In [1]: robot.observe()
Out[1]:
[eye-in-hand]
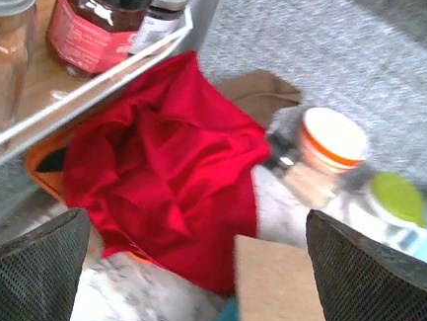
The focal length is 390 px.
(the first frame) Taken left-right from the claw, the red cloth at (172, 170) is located 0.03 meters to the left.
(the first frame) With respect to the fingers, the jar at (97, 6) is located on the left.
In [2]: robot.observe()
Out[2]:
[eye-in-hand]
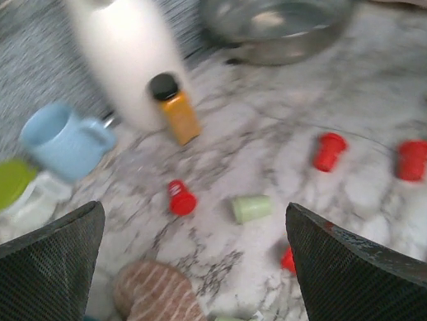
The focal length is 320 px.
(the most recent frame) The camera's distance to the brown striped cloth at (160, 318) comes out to 0.33 meters.
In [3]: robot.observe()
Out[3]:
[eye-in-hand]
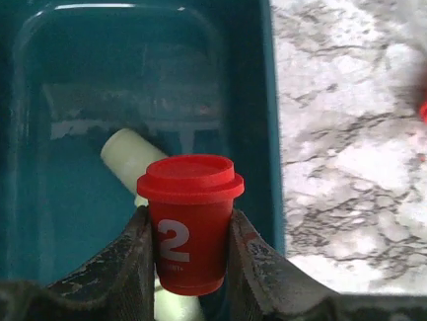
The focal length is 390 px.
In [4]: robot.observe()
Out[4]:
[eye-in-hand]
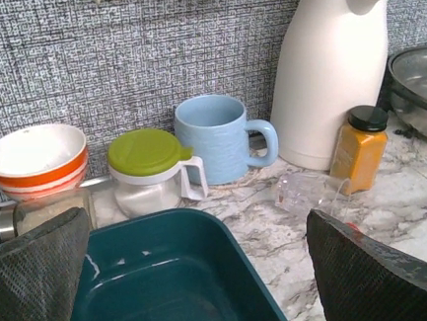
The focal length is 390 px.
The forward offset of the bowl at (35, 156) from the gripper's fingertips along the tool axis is 0.24 meters.
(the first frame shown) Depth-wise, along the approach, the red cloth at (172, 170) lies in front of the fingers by 0.21 meters.
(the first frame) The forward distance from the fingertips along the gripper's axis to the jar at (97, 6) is 0.15 meters.
